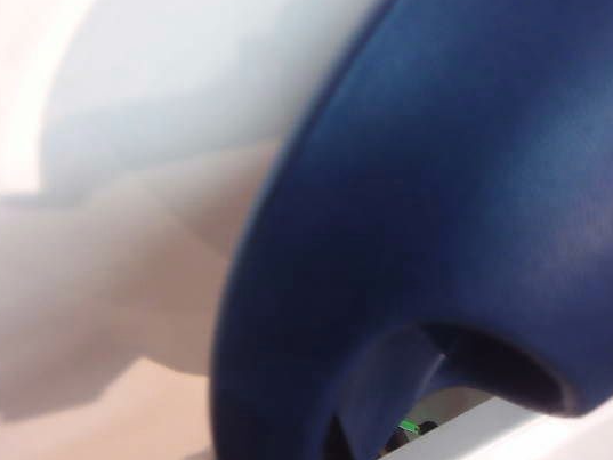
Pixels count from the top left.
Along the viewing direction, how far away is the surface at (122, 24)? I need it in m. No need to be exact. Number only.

0.12

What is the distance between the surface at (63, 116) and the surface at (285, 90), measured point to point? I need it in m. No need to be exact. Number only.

0.05

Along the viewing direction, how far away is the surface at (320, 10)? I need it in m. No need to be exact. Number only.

0.12

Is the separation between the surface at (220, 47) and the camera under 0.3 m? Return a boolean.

true

